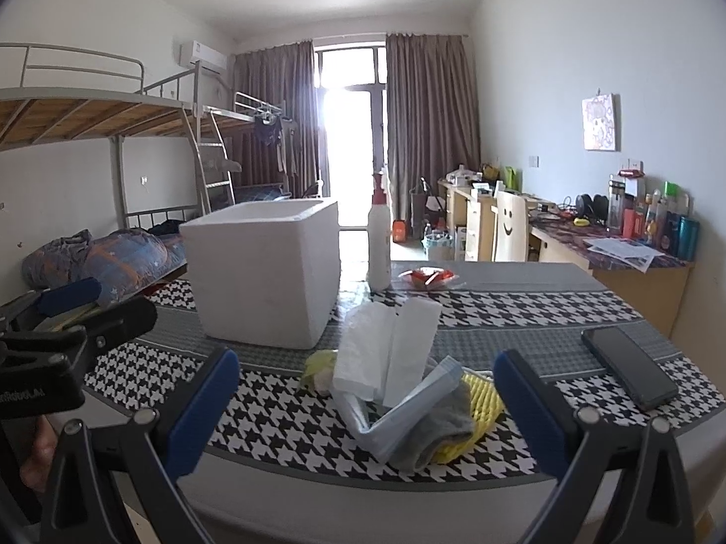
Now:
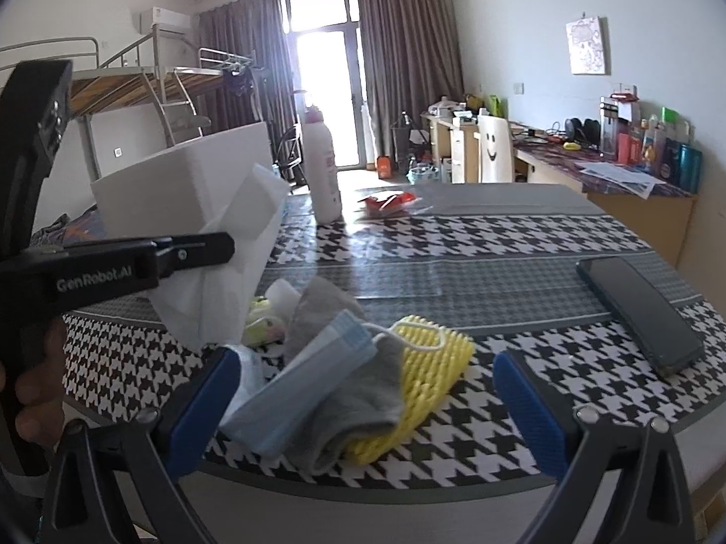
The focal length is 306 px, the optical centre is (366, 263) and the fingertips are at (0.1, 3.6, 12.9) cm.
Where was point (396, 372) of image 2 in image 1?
[467, 402]
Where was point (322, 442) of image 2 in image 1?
[420, 449]
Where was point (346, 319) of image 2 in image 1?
[450, 362]
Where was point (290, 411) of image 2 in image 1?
[401, 428]
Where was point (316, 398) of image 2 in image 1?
[417, 419]
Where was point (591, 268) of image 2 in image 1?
[592, 336]
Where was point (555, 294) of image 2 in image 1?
[564, 355]
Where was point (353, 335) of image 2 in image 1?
[455, 371]
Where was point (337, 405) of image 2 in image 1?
[431, 423]
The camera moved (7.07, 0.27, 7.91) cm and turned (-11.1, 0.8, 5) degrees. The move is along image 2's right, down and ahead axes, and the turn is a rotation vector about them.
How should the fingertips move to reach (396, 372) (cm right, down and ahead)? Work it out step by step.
Match in image 1: (467, 402)
Lens distortion: too large to triangulate
Depth ~ 17.0 cm
Right of the camera ~ 1.8 cm
Down from the camera ~ 6.4 cm
From the fingertips = (right, down, depth) - fingertips = (1.8, 6.4, 17.0) - (0.1, 3.6, 12.9) = (1.7, 2.8, 4.1) cm
Between the fingers? no
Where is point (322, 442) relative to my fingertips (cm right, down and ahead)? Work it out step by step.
Match in image 1: (420, 449)
Lens distortion: too large to triangulate
Depth ~ 13.3 cm
Right of the camera ~ -2.2 cm
Down from the camera ~ 9.0 cm
From the fingertips = (right, down, depth) - fingertips = (-2.2, 9.0, 13.3) - (0.1, 3.6, 12.9) = (-2.3, 5.4, 0.4) cm
Between the fingers? no
